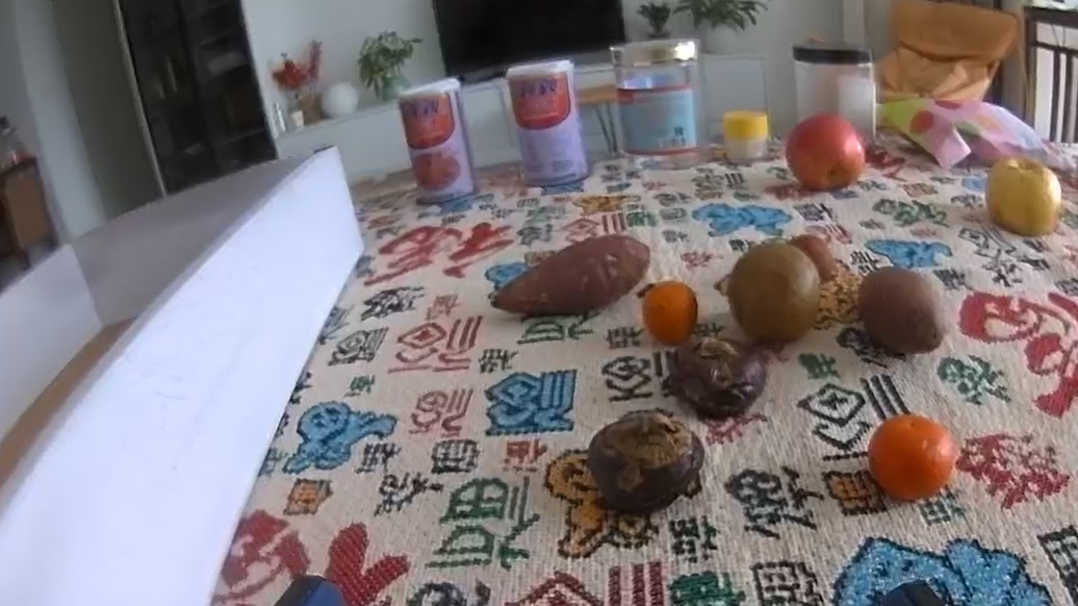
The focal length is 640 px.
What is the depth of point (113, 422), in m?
0.172
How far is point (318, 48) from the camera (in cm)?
260.8
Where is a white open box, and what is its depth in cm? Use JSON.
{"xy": [129, 377], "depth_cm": 18.5}
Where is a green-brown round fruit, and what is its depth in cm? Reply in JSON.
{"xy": [774, 288], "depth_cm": 29.6}
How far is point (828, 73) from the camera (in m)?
0.543
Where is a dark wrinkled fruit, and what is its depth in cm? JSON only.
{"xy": [644, 460], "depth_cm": 22.5}
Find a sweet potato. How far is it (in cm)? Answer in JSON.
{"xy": [573, 273], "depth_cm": 35.2}
